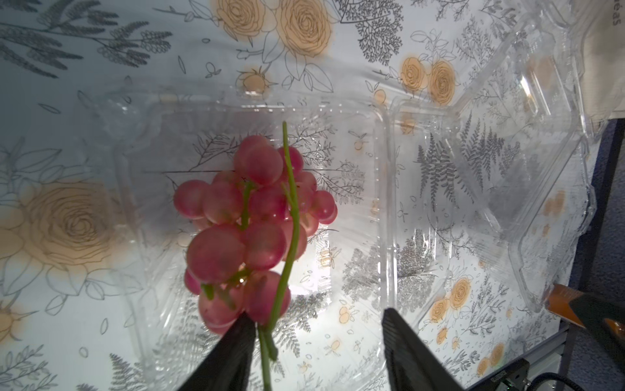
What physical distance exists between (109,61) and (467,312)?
0.42 metres

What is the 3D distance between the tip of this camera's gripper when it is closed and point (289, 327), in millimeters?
100

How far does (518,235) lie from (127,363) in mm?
468

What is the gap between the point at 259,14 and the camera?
0.447ft

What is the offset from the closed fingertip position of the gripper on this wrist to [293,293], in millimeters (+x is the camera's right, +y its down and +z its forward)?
(-18, 23, 80)

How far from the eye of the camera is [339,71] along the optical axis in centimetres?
16.6

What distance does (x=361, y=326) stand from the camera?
0.702 feet

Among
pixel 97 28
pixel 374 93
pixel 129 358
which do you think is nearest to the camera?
pixel 97 28

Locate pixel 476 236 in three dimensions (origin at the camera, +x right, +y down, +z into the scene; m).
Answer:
(0.207, 0.051, 0.282)

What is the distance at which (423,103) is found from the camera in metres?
0.21

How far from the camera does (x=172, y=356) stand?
0.14 metres

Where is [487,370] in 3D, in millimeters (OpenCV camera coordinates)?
(275, 265, 351)

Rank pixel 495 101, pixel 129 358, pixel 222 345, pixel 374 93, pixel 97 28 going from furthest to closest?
1. pixel 495 101
2. pixel 374 93
3. pixel 129 358
4. pixel 97 28
5. pixel 222 345

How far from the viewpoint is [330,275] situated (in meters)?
0.19

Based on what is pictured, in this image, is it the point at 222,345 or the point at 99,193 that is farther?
the point at 99,193

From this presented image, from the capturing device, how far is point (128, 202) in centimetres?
12.1

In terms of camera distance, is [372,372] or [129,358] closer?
[129,358]

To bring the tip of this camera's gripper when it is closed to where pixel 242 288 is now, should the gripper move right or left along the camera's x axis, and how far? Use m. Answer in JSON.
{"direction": "left", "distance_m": 0.032}

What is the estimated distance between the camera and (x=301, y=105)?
6.16 inches

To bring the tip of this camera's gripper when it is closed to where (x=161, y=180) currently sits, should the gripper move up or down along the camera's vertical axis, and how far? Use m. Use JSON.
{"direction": "up", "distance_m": 0.058}

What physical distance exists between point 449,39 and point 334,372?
31.6cm

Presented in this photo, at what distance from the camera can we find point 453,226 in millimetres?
257

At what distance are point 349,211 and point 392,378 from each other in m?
0.12

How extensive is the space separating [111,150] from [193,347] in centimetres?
12.5

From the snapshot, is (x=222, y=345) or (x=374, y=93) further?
(x=374, y=93)

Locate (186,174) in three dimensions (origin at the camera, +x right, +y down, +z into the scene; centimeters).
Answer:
(-7.7, -1.1, 13.1)

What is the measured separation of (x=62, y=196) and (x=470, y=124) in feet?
1.10
